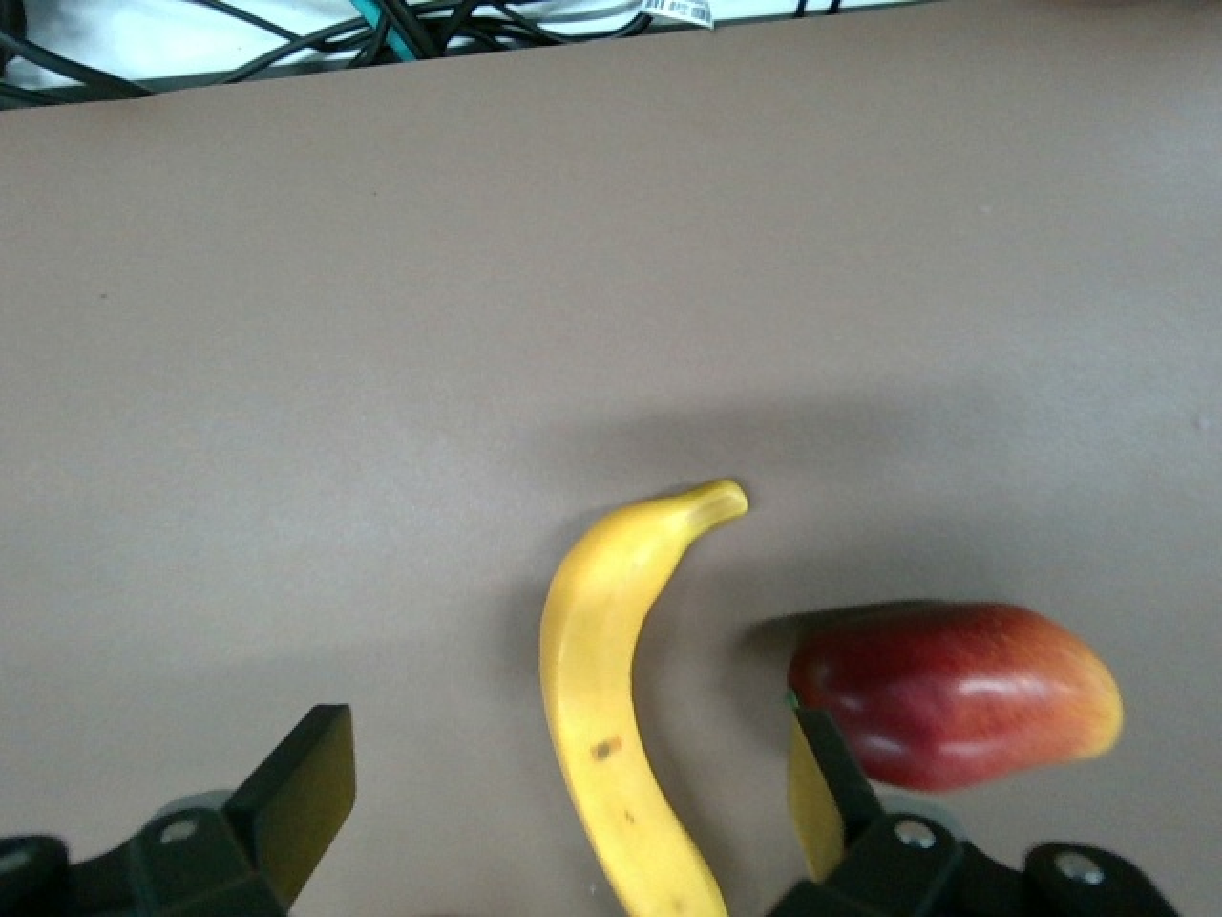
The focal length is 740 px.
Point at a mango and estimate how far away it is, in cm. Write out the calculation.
Position in the image: (957, 690)
Endpoints: (935, 608), (977, 783)
Apparent size = sqrt((977 - 935)**2 + (783 - 608)**2) = 180 px
Actual size ~ 6.2 cm
Depth = focal length * actual size / apparent size = 740 * 6.2 / 180 = 25.5 cm
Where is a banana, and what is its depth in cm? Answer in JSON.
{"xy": [621, 719], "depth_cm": 27.2}
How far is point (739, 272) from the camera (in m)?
0.309
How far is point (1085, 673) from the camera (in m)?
0.264
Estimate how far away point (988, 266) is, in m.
0.310
